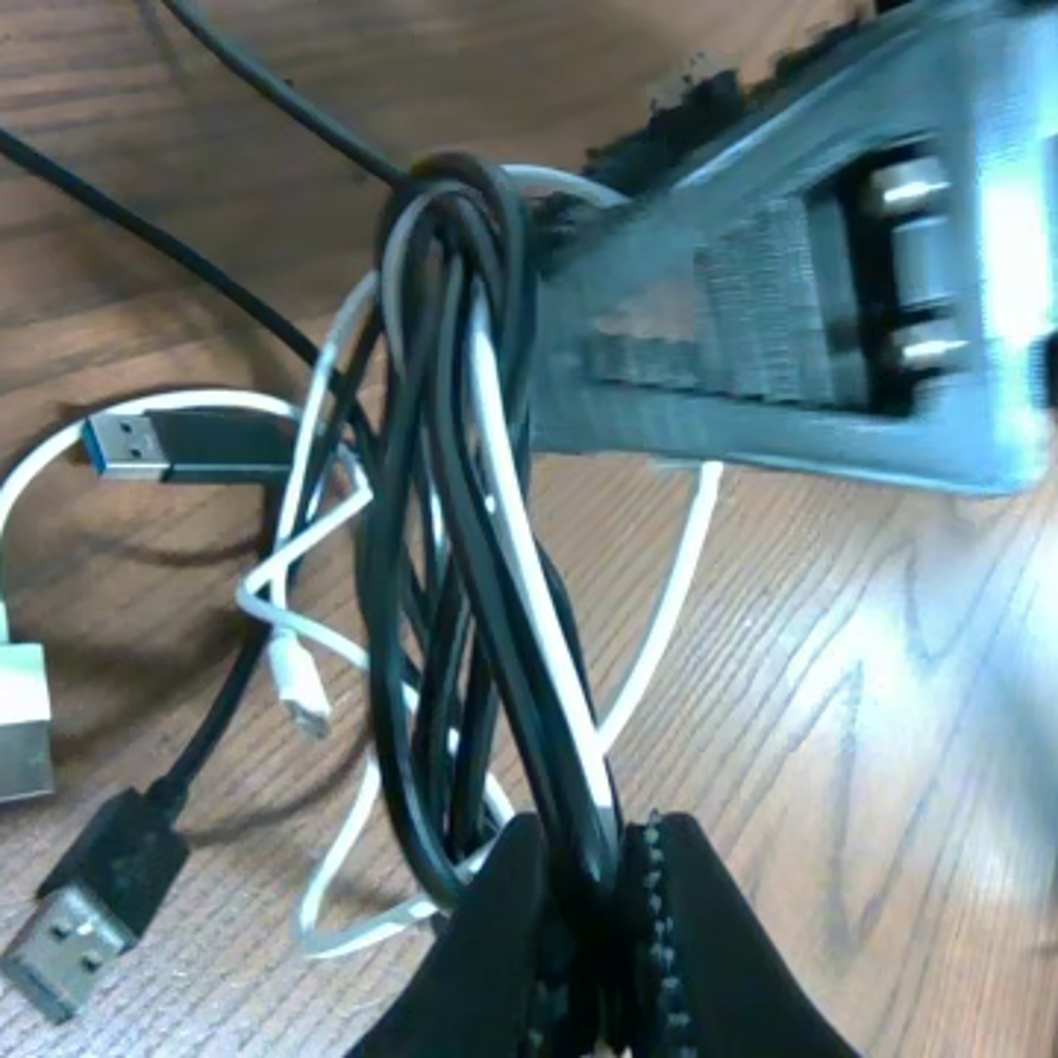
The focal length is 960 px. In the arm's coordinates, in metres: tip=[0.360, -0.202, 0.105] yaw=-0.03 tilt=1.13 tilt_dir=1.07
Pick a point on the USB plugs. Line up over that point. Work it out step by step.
USB plugs: at (16, 739)
Going straight down, the gripper lands at: (152, 927)
Gap right in the picture ≈ -0.029 m
Gap up in the picture ≈ 0.028 m
Picture right, in the arm's axes = (cos(yaw), sin(yaw)) = (cos(-0.03), sin(-0.03)) = (1.000, -0.030)
Picture up, in the arm's axes = (-sin(yaw), cos(yaw)) = (0.030, 1.000)
Move = gap right × picture right + gap up × picture up = -0.029 × (1.000, -0.030) + 0.028 × (0.030, 1.000) = (-0.028, 0.029) m
Goal = tip + move = (0.360, -0.202) + (-0.028, 0.029) = (0.332, -0.173) m
Distance to move = √((-0.028)² + 0.029²) = 0.040 m
Already lined up (within 0.02 m)? 0.040 ≥ 0.02, so no
